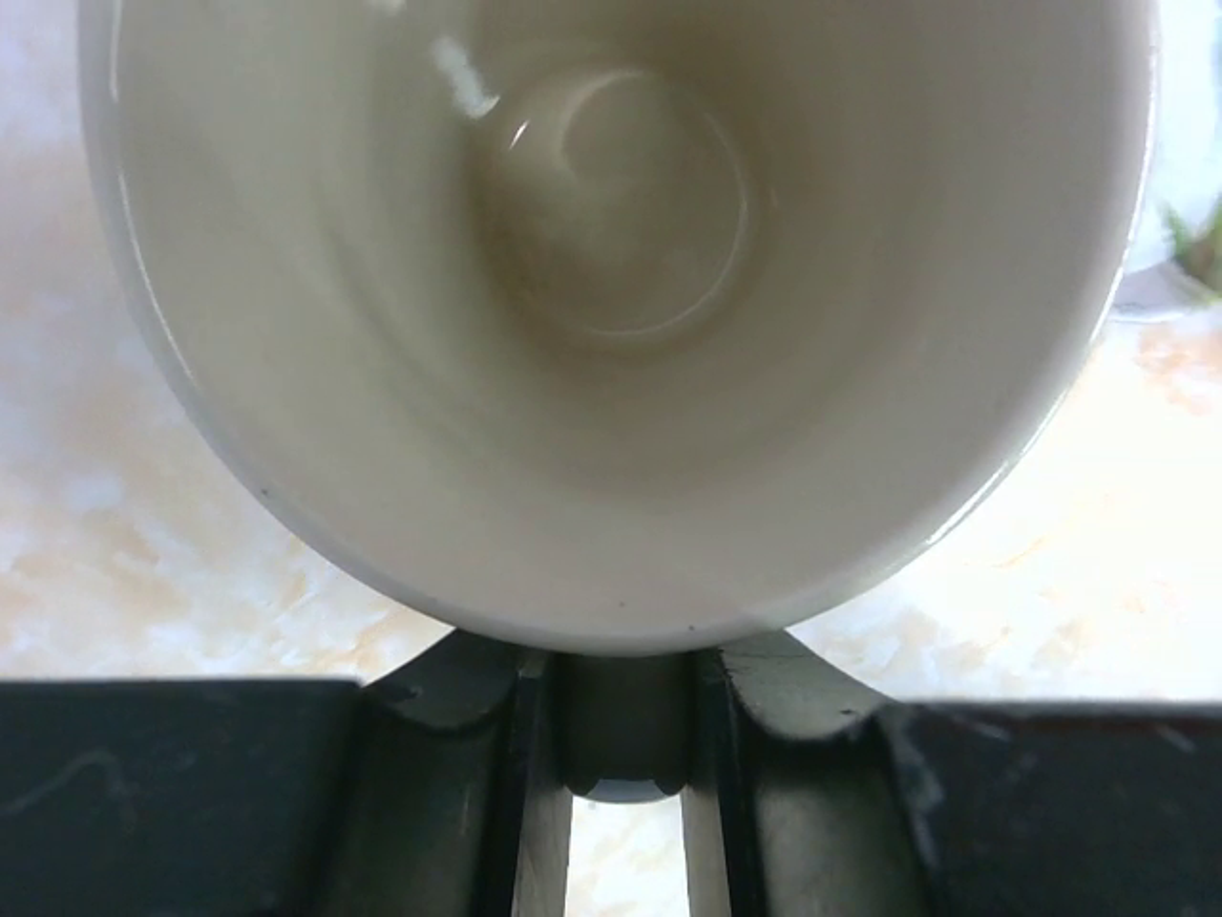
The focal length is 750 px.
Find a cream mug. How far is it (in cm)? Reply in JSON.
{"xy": [621, 323], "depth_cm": 17.5}
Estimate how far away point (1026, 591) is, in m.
0.27
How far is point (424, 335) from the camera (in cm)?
12.0
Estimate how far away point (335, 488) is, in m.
0.08
